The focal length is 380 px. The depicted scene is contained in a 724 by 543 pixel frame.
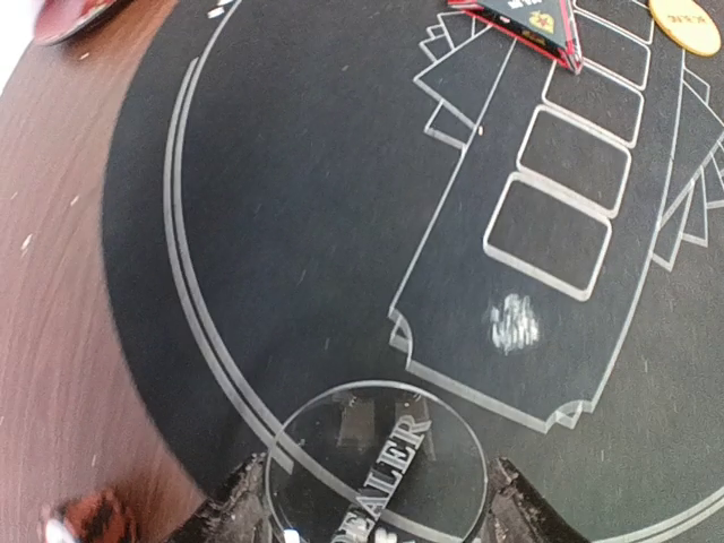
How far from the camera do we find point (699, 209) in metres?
0.12

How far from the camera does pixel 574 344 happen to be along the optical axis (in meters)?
0.13

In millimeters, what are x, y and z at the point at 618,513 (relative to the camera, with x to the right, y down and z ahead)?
(101, 95, 115)

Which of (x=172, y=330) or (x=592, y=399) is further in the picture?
(x=172, y=330)

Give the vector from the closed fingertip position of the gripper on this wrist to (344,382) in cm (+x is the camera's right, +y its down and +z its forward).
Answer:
(-1.1, -1.6, 4.3)

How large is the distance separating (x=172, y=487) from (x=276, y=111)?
0.583 ft

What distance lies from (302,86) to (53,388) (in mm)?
211

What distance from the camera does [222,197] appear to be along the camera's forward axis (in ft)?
0.50

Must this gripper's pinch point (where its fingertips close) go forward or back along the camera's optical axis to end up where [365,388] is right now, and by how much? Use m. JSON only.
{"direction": "forward", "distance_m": 0.042}

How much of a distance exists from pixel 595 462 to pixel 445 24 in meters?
0.20

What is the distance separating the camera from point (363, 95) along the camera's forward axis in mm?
148

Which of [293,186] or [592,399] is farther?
[293,186]

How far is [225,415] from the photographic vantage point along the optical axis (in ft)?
0.46

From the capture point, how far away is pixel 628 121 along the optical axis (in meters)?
0.13

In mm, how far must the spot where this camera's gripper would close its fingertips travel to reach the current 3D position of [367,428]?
40

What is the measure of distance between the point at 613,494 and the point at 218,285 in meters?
0.18

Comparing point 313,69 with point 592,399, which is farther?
point 313,69

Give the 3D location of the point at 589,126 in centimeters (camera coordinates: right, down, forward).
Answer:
(9.2, -6.6, 13.4)

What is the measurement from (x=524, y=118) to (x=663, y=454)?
15.2 centimetres

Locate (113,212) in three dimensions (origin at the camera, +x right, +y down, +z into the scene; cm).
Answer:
(-13.1, -3.6, 16.0)

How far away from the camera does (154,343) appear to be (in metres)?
0.15

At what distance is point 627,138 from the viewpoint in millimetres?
131

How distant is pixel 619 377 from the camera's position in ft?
0.40

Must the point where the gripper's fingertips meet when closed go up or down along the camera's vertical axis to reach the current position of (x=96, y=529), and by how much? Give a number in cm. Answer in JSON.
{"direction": "down", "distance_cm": 6.1}

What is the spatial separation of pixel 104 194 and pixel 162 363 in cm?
9.7
